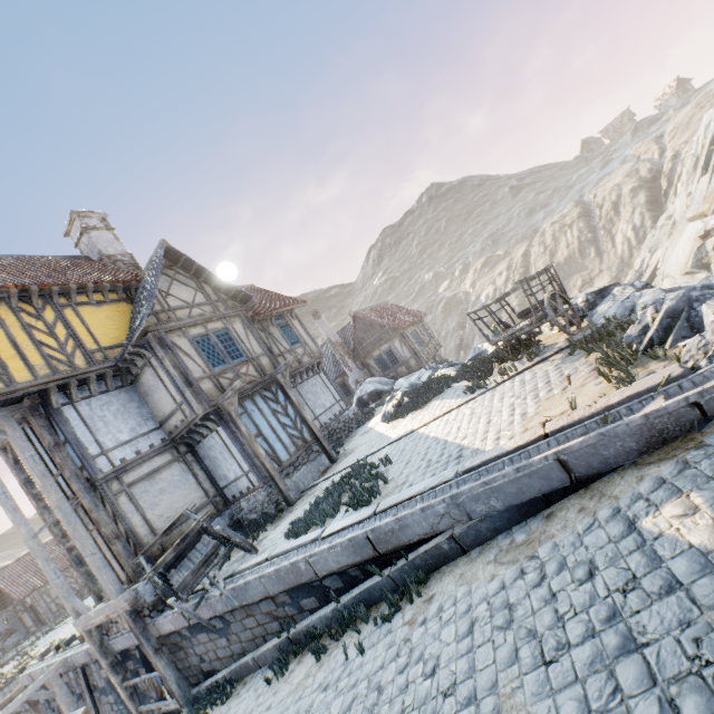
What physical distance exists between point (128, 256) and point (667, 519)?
62.7 ft

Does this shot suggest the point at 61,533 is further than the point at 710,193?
No

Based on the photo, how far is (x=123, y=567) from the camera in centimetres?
1059

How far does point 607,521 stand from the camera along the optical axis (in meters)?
3.62

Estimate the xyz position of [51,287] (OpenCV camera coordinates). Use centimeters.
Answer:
(-948, -217, 1109)

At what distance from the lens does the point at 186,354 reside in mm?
11641

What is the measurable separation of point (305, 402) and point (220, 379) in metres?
5.39

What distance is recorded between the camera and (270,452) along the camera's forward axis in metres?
12.2

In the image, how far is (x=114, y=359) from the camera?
11672 mm

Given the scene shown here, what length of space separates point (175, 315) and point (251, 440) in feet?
16.4

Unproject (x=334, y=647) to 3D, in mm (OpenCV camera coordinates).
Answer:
(-383, 4868, 5980)

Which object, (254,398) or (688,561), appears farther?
(254,398)

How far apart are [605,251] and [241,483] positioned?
4724 cm

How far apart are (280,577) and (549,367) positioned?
6.81 m

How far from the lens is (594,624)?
291cm

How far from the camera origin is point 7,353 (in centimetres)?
959

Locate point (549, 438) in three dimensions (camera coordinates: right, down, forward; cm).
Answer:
(250, 106, 463)

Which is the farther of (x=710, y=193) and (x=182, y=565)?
(x=710, y=193)

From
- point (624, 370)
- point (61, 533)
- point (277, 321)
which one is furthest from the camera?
point (277, 321)

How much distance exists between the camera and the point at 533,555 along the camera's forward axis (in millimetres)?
4055

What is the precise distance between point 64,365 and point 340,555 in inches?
391

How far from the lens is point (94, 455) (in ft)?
33.7

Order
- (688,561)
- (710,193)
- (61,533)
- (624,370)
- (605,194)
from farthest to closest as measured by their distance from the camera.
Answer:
(605,194) > (710,193) > (61,533) > (624,370) > (688,561)
